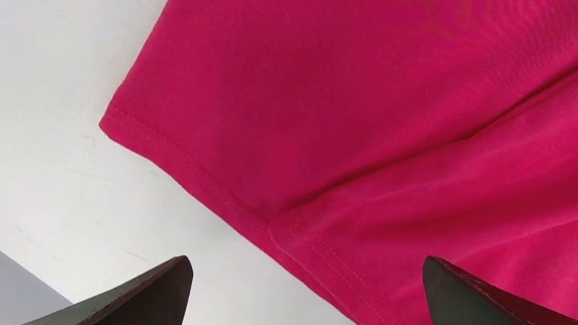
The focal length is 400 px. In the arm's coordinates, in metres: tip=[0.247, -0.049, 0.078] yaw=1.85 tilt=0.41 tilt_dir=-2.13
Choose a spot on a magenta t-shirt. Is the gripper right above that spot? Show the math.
Magenta t-shirt: pixel (373, 121)
Where the gripper would land: (343, 187)
Gap right in the picture: about 0.012 m
Gap up in the picture: about 0.035 m
Picture right, in the arm's axes = (cos(yaw), sin(yaw)) = (cos(1.85), sin(1.85)) = (-0.276, 0.961)
Picture up, in the arm's axes = (-sin(yaw), cos(yaw)) = (-0.961, -0.276)
Move = gap right * picture right + gap up * picture up = 0.012 * (-0.276, 0.961) + 0.035 * (-0.961, -0.276) = (-0.037, 0.002) m
Goal = tip + move = (0.247, -0.049) + (-0.037, 0.002) = (0.210, -0.047) m
Length of the move = sqrt((-0.037)^2 + 0.002^2) = 0.037 m
Lined up (within 0.02 m)? 0.037 >= 0.02, so no
